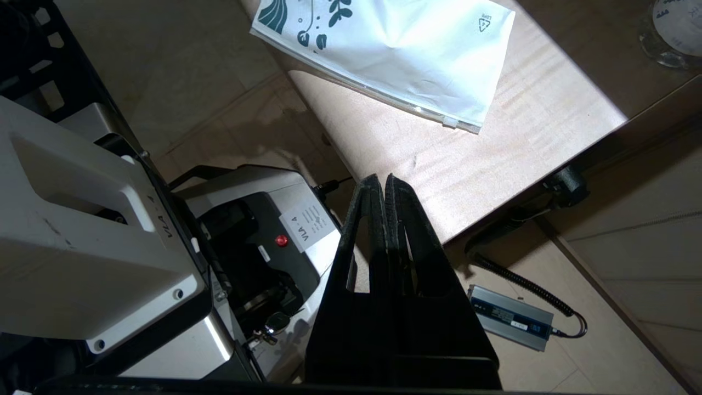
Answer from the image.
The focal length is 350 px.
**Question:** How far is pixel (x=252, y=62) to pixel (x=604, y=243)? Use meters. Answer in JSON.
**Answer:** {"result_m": 1.242}

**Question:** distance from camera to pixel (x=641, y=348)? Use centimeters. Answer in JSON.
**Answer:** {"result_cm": 102.6}

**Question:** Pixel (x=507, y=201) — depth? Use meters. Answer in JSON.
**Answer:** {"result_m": 0.291}

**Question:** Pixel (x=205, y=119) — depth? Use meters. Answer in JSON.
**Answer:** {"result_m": 1.268}

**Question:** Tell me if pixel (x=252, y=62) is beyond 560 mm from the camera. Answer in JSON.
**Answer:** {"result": true}

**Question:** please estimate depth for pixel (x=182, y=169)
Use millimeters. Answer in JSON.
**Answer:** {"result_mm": 1230}

